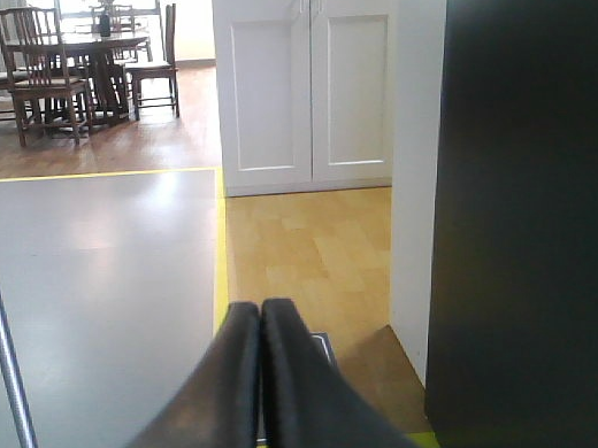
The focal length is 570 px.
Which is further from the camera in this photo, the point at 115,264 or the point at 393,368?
the point at 115,264

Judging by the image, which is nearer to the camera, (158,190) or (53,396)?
(53,396)

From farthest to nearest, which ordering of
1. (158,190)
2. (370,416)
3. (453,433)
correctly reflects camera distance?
1. (158,190)
2. (453,433)
3. (370,416)

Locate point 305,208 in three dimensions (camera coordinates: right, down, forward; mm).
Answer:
(30, -72, 2777)

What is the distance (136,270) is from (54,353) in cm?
52.6

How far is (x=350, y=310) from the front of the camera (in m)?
1.97

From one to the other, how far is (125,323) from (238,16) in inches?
58.50

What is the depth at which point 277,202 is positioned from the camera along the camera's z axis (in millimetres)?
2881

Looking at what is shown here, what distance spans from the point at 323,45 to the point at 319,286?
123.5 centimetres

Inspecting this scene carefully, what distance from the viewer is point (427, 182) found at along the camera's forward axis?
140.2 centimetres

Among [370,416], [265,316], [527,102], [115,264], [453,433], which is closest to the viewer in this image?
[370,416]

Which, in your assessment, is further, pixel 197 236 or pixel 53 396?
pixel 197 236

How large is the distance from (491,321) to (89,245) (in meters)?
1.91

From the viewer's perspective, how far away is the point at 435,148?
1.32 metres

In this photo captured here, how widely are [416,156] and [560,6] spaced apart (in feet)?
2.39

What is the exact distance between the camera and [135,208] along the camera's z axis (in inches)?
111.85

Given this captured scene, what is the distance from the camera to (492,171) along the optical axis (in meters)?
0.97

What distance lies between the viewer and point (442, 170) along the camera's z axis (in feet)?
3.96

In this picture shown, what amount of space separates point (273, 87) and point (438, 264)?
68.18 inches

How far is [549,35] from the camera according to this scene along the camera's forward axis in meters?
0.77

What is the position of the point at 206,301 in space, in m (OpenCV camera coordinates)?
(-0.328, 0.277, 2.042)

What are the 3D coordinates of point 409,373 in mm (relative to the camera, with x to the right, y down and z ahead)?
(310, 422, 1687)

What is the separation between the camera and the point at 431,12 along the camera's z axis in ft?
4.20
